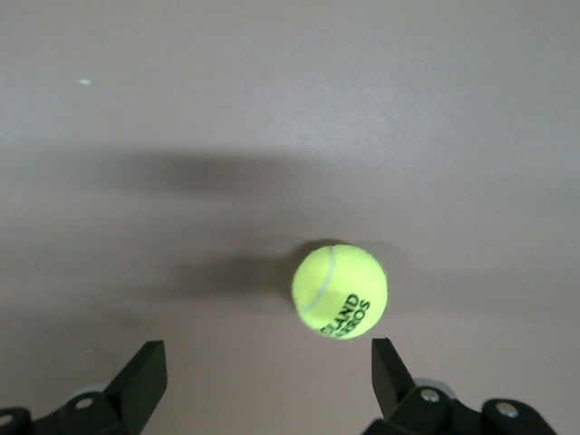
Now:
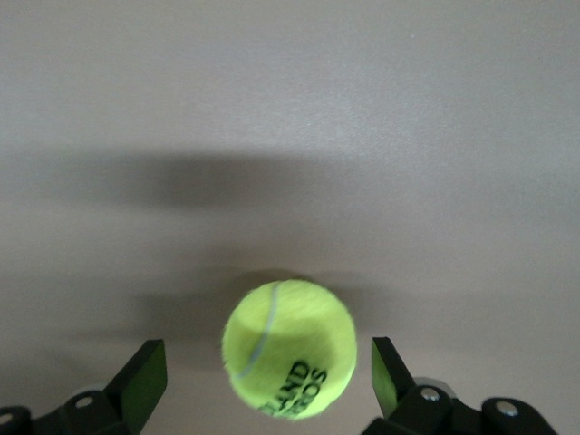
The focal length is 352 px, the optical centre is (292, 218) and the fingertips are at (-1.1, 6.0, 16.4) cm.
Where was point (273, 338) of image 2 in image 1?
[333, 281]
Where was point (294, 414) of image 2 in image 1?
[345, 332]
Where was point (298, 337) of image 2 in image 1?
[351, 280]
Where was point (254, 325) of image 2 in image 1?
[319, 273]
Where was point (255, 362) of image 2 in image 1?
[321, 296]
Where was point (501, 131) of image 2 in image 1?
[501, 133]
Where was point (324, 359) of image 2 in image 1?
[368, 295]
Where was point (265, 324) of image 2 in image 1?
[327, 272]
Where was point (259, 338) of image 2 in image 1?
[323, 281]
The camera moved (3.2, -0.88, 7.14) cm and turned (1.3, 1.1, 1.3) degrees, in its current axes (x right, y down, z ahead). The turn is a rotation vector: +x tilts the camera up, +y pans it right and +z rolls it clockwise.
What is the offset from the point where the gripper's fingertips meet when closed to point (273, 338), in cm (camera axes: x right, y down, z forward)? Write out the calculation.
In image 1: (333, 281)
Lens distortion: small
With the camera's turn undone = (333, 281) rotated by (-1.3, -1.1, -1.3) degrees = (328, 288)
Shift in x = 328 - 273 = 55 px
Pixels from centre = 328 - 292 = 36 px
Depth = (focal length * move right - pixels from centre * move ahead) / shift = (352 * 3.2 - 36 * 7.14) / 55 = (1126.4 - 257.04) / 55 = 869.36 / 55 = 15.8 cm
Right of the camera = (x - centre x) * depth / focal length = (273 - 292) * 15.8 / 352 = -0.9 cm
Down from the camera = (y - centre y) * depth / focal length = (338 - 218) * 15.8 / 352 = 5.4 cm
From the fingertips = (right, down, depth) - fingertips = (-0.9, 5.4, 15.8) - (-1.1, 6.0, 16.4) = (0.2, -0.6, -0.6) cm
Between the fingers? yes
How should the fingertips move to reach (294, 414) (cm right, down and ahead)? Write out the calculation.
In image 1: (345, 332)
Lens distortion: small
With the camera's turn undone = (345, 332) rotated by (-1.3, -1.1, -1.3) degrees = (341, 339)
Shift in y = 339 - 414 = -75 px
Pixels from centre = 339 - 218 = 121 px
Depth = (focal length * move down - pixels from centre * move ahead) / shift = (352 * (-0.88) - 121 * 7.14) / (-75) = (-309.76 - 863.94) / (-75) = -1173.7 / (-75) = 15.6 cm
Right of the camera = (x - centre x) * depth / focal length = (294 - 292) * 15.6 / 352 = 0.1 cm
Down from the camera = (y - centre y) * depth / focal length = (414 - 218) * 15.6 / 352 = 8.7 cm
From the fingertips = (right, down, depth) - fingertips = (0.1, 8.7, 15.6) - (-1.1, 6.0, 16.4) = (1.2, 2.7, -0.8) cm
Between the fingers? no
